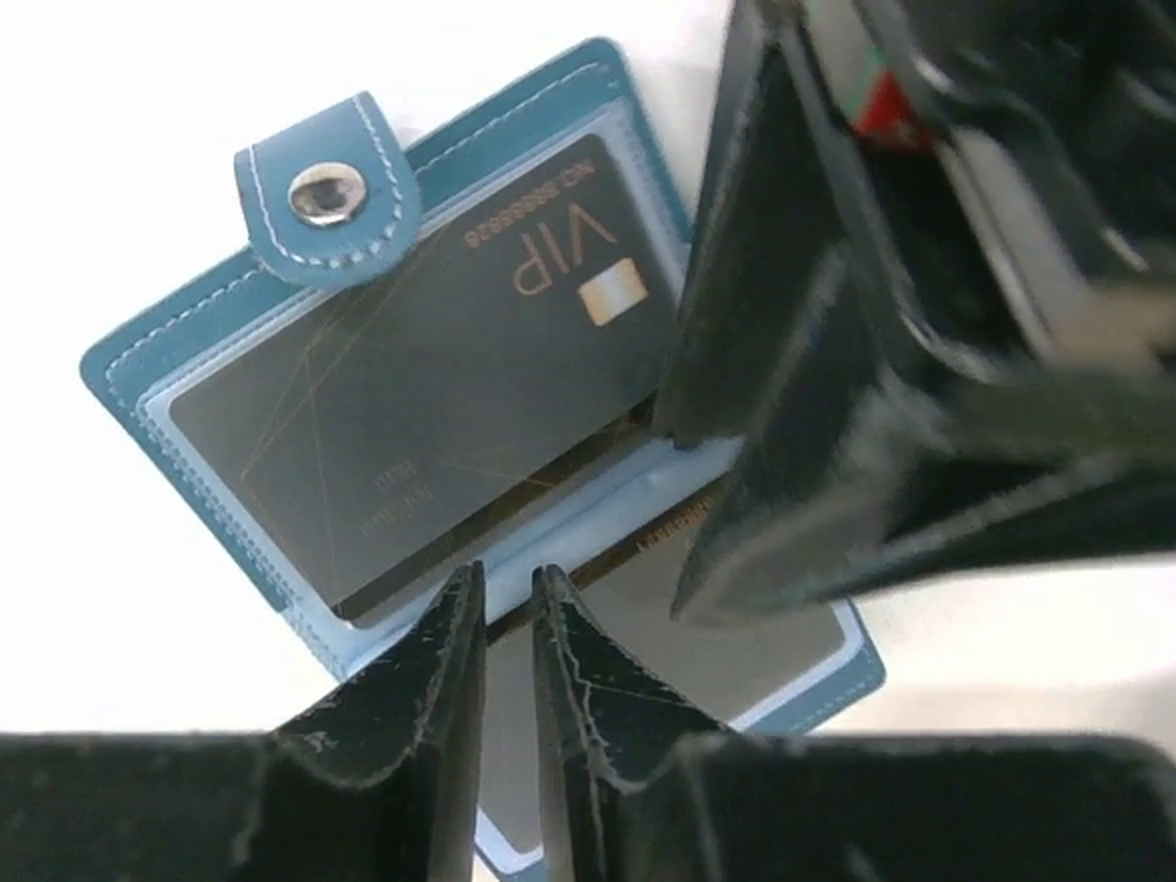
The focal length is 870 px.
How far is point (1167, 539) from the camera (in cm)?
10.2
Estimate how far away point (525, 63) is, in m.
0.14
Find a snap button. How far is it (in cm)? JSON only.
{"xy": [329, 189], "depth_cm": 12.0}
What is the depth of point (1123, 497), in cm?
10.3
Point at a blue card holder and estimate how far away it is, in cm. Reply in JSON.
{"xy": [253, 381], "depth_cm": 14.3}
